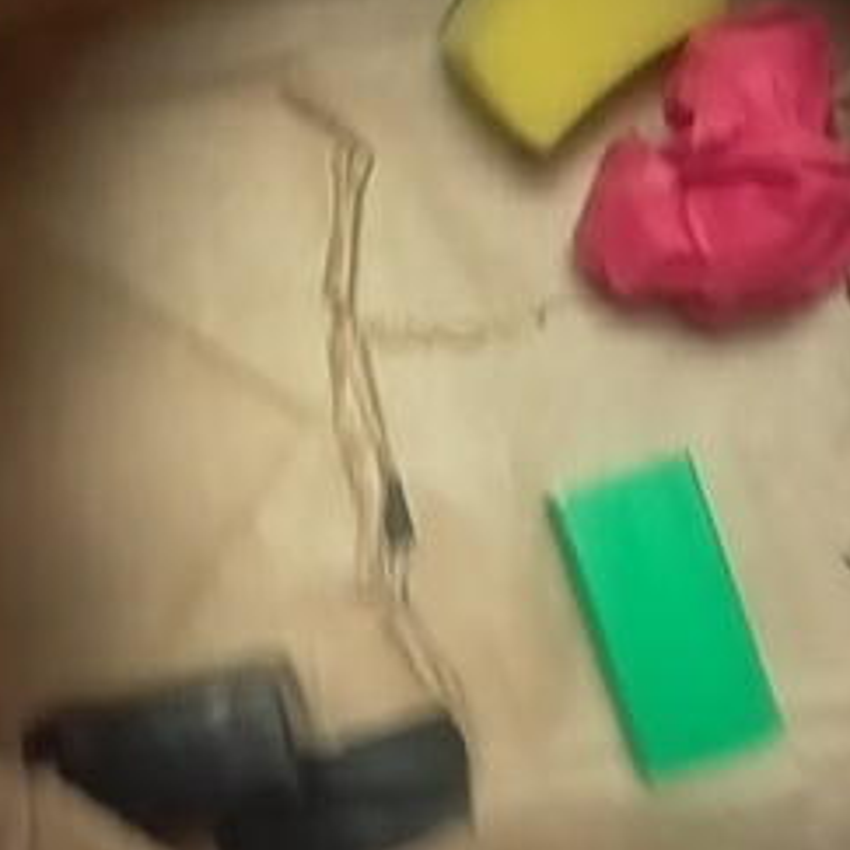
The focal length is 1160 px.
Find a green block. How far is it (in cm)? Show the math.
Location: (641, 536)
Opposite edges: (620, 476), (715, 762)
Span in the image = sqrt((715 - 620)^2 + (762 - 476)^2) = 301 px
True span ≈ 6.0 cm
Depth = focal length * true span / span in the image = 1160 * 6.0 / 301 = 23.1 cm
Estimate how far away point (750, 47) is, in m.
0.203
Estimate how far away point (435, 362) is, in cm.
24.3
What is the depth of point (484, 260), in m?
0.243
